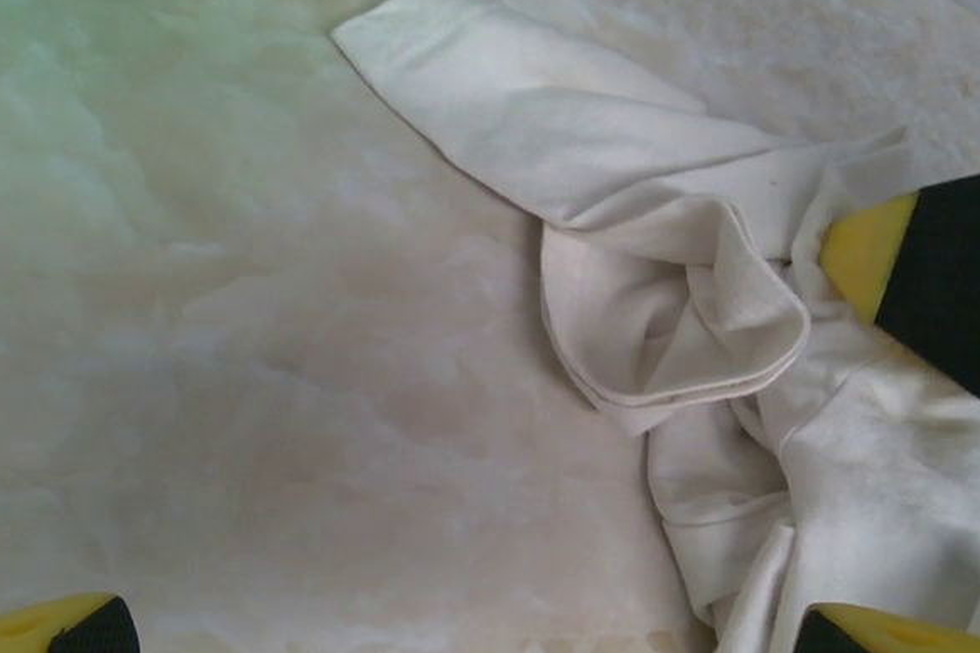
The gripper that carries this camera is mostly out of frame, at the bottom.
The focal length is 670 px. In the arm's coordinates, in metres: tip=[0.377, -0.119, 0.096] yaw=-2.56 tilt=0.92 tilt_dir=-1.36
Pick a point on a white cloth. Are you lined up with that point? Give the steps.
White cloth: at (823, 469)
Going straight down, the gripper lands at: (322, 640)
Offset right in the picture ≈ 0.122 m
Offset up in the picture ≈ 0.044 m
Picture right, in the arm's axes = (cos(yaw), sin(yaw)) = (cos(-2.56), sin(-2.56)) = (-0.836, -0.549)
Picture up, in the arm's axes = (-sin(yaw), cos(yaw)) = (0.549, -0.836)
Move = offset right * picture right + offset up * picture up = 0.122 * (-0.836, -0.549) + 0.044 * (0.549, -0.836) = (-0.078, -0.104) m
Goal = tip + move = (0.377, -0.119) + (-0.078, -0.104) = (0.299, -0.223) m
Distance to move = sqrt((-0.078)^2 + (-0.104)^2) = 0.130 m
Lined up (within 0.02 m)? 0.130 >= 0.02, so no
